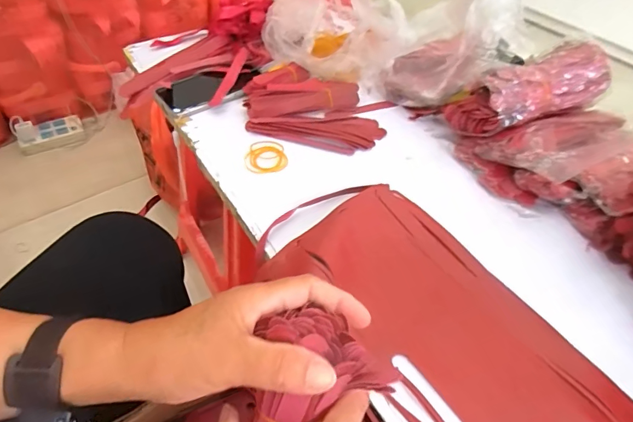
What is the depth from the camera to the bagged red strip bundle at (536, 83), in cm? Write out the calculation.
Opposite edges: (442, 116), (608, 62)
Physical size across the line of sight: about 21.2 cm
Size in pixels = sqrt((608 - 442)^2 + (116 - 62)^2) = 175 px
Focal length: about 440 px
Distance = focal length * physical size / size in pixels = 440 * 21.2 / 175 = 53.3 cm
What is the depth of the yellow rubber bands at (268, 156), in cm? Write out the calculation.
Opposite edges: (244, 158), (287, 158)
Physical size across the line of sight: about 5.6 cm
Size in pixels = 287 - 244 = 43 px
Distance = focal length * physical size / size in pixels = 440 * 5.6 / 43 = 57.3 cm
